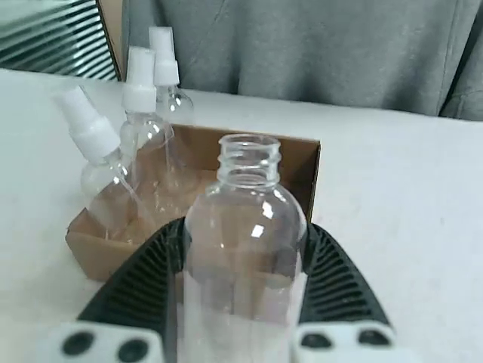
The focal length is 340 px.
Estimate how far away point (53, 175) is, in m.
0.357
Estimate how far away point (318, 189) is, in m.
0.331
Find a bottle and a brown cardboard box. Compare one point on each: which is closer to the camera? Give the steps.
Bottle: at (175, 107), depth ~ 27.7 cm
Brown cardboard box: at (99, 256), depth ~ 22.0 cm
Comparison: 22.0 < 27.7
Closer to the camera: brown cardboard box
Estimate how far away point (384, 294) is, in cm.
24.2
